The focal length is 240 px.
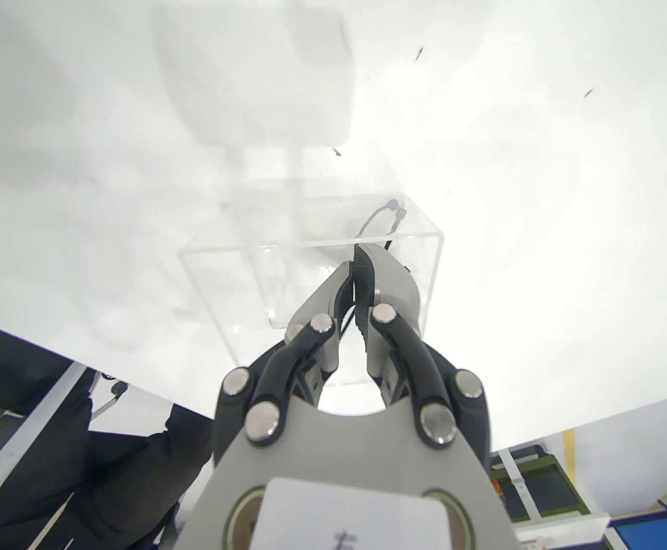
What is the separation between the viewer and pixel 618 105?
0.103 m

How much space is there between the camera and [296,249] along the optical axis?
0.132m

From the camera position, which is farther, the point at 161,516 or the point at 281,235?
the point at 161,516

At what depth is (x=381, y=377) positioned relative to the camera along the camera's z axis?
88mm

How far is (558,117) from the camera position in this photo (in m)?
0.104

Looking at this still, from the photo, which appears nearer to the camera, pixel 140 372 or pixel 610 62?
pixel 610 62

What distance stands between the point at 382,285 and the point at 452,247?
0.065 metres

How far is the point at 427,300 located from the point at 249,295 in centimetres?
11.5

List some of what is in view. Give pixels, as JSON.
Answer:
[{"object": "clear plastic box", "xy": [313, 245]}, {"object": "zip tie", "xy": [400, 216]}]

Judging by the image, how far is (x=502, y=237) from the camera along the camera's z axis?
0.138 meters

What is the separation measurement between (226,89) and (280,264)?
84mm

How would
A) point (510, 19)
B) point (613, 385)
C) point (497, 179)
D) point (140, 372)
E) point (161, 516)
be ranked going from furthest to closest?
point (161, 516) > point (613, 385) > point (140, 372) > point (497, 179) > point (510, 19)

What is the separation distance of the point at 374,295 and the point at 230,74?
10.2cm

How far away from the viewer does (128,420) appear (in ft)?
4.668

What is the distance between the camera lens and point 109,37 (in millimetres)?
80

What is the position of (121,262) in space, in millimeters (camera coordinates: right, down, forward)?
(-128, 3, 128)

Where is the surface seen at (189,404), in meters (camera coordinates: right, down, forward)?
(-0.150, 0.135, 0.213)

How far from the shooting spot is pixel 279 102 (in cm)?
9.4
